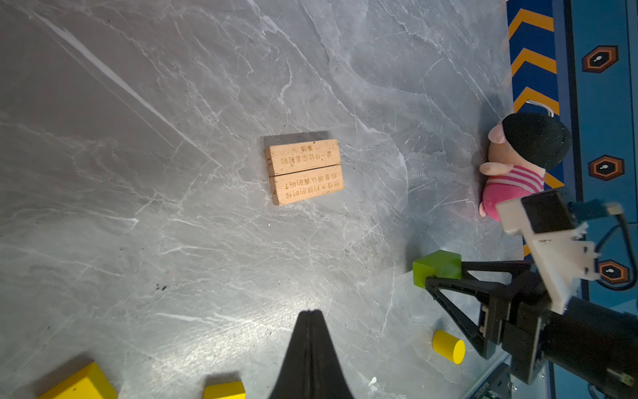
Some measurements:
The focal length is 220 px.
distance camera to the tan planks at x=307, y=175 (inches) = 8.4
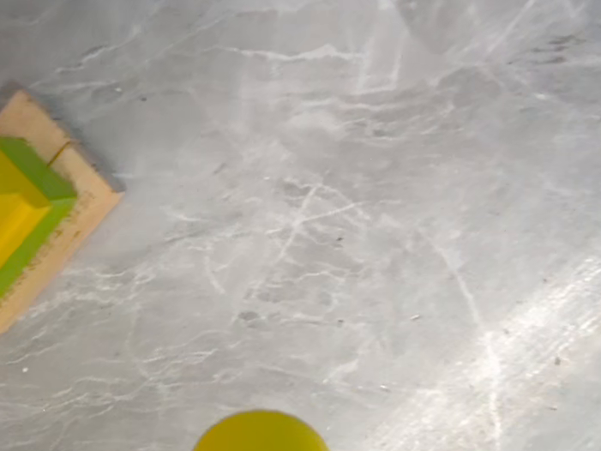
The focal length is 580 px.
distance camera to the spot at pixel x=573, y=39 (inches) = 8.7
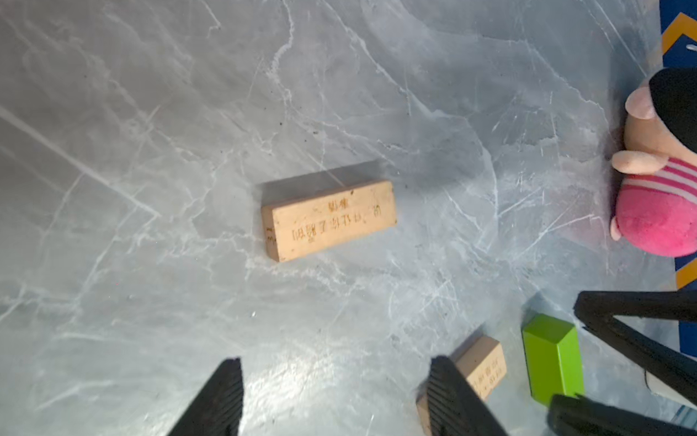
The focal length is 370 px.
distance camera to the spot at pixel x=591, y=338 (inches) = 15.7
